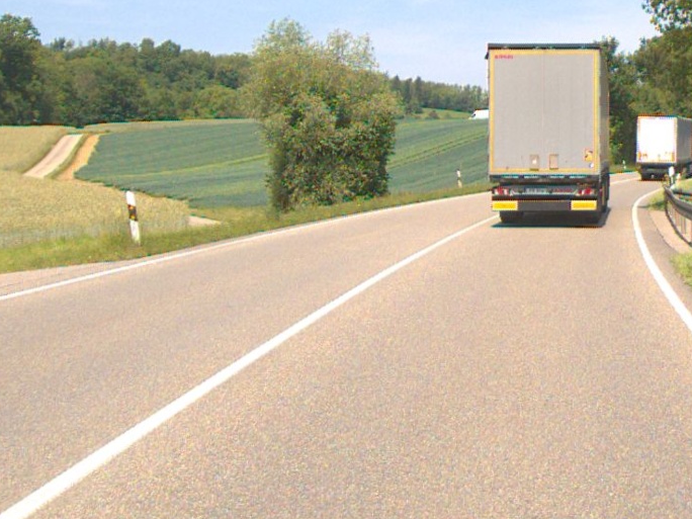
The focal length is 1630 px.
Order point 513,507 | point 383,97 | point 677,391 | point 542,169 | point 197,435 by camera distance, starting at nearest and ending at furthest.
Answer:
point 513,507 < point 197,435 < point 677,391 < point 542,169 < point 383,97

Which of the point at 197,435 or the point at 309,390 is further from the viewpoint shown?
the point at 309,390

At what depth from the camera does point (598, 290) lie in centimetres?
1942

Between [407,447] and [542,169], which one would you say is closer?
[407,447]

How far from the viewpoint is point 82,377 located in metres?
11.9

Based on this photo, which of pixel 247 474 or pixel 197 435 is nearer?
pixel 247 474

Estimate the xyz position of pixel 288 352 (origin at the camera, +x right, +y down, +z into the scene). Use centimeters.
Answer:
(-45, 70, 1324)

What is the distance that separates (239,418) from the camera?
9.93 m

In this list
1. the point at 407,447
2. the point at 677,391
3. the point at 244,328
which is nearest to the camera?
the point at 407,447

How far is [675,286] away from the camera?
1987 cm

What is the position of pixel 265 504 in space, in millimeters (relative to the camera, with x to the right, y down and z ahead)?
(-355, 1047, 7546)

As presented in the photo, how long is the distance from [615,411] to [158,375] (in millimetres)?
3551

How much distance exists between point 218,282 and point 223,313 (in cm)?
389

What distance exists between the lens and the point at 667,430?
9.39 meters

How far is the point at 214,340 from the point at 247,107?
65.7 meters

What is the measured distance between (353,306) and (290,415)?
7.47m

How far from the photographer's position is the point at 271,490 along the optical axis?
309 inches

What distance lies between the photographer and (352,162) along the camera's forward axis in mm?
76573

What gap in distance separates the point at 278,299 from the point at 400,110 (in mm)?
59839

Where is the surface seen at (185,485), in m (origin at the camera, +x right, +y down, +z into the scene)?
(-0.75, 1.02, 8.00)

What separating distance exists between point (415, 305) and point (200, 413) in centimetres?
767

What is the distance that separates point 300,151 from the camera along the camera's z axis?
7690cm

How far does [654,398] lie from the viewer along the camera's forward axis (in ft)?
34.7
